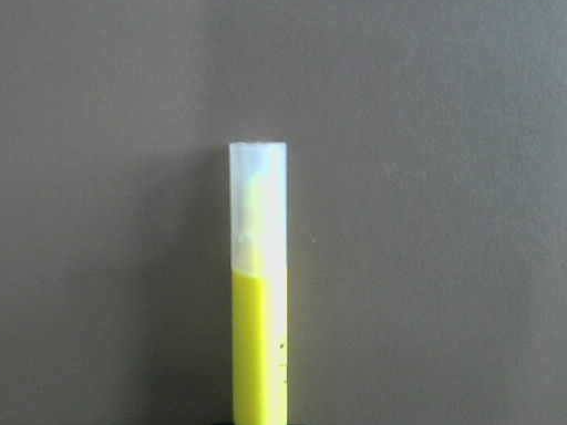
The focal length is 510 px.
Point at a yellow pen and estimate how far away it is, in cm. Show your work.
Position in the image: (258, 163)
Endpoints: (233, 293), (286, 293)
Size in the image = 286 - 233 = 53 px
Actual size ≈ 1.4 cm
Depth = focal length × actual size / size in the image = 510 × 1.4 / 53 = 13.5 cm
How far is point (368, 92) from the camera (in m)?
0.14
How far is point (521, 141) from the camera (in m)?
0.15
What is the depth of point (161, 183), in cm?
14.8
